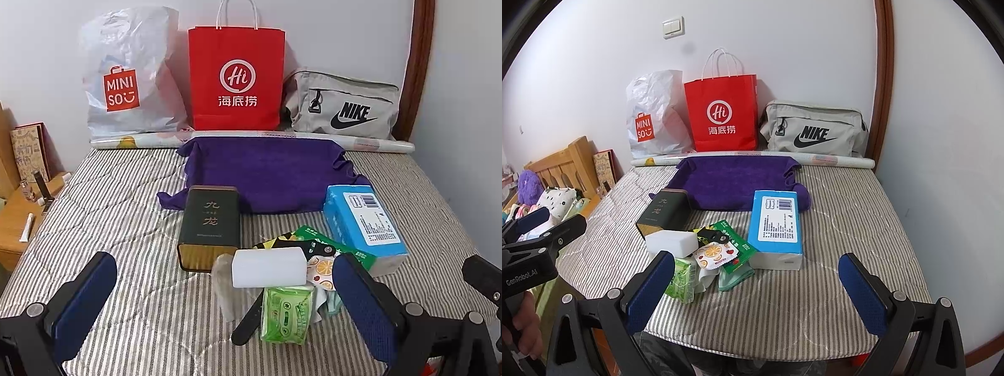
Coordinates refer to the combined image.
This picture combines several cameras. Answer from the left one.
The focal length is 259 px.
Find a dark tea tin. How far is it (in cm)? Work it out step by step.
Pixel: (210, 225)
Edges: (180, 228), (240, 229)
Size in the image = sqrt((240 - 180)**2 + (229 - 228)**2) = 60 px
Physical size ~ 7.7 cm
Depth = focal length * physical size / size in the image = 259 * 7.7 / 60 = 33.2 cm
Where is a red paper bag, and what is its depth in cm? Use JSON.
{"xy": [235, 78], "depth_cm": 58.6}
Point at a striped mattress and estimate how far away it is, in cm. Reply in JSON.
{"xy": [146, 312], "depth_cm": 29.1}
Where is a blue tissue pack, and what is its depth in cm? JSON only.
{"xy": [366, 225], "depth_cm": 33.6}
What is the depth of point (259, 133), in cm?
60.6
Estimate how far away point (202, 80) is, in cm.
59.1
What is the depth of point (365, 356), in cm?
23.4
